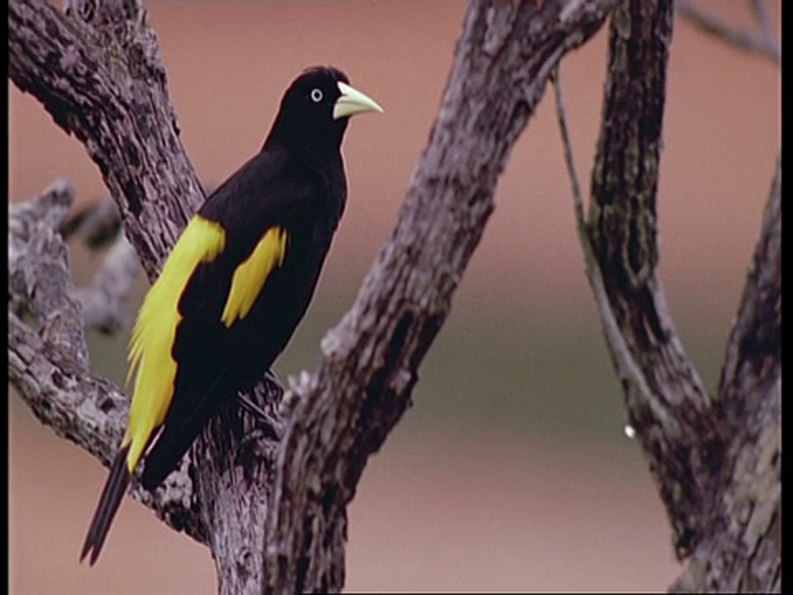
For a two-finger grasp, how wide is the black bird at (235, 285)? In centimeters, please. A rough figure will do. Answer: 6 cm or so.
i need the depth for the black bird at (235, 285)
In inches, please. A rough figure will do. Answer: The black bird at (235, 285) sits about 39 in away.
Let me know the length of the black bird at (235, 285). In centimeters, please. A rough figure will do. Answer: I'd guess 25 cm.
